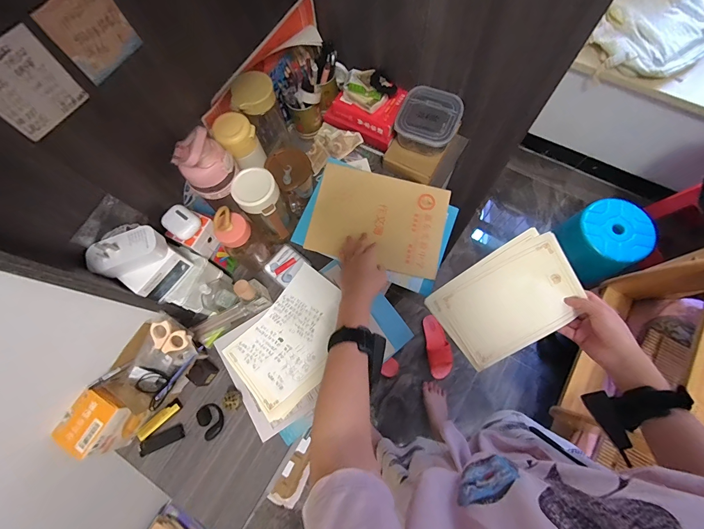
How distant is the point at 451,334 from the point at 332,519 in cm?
36.9

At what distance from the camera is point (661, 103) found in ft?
3.672

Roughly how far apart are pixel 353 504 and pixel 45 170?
0.462m

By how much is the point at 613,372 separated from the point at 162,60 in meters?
0.717

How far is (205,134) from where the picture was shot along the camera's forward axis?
18.08 inches

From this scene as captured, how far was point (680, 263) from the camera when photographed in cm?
77.4

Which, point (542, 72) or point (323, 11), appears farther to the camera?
point (323, 11)

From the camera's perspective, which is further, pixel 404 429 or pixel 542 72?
pixel 404 429

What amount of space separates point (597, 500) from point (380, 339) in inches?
11.20

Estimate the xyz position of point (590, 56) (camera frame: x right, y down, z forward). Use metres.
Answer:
(0.816, -0.709, 1.114)

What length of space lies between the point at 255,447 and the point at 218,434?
70mm

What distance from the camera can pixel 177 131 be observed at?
19.01 inches

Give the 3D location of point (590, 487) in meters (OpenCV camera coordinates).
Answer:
(0.211, 0.197, 0.288)

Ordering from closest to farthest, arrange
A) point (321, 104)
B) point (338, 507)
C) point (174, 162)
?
point (338, 507) → point (174, 162) → point (321, 104)

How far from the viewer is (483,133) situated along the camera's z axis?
673 mm

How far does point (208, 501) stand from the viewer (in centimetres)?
51.9

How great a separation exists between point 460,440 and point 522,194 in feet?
4.139

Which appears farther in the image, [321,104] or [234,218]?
[321,104]

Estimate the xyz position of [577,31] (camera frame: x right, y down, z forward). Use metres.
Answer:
(0.300, -0.310, 0.433)

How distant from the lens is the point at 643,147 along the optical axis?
1274 mm

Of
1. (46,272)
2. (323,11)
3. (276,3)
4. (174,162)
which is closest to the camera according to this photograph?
(46,272)

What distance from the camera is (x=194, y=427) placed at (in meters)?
0.560

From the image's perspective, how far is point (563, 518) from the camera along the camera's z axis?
9.40 inches
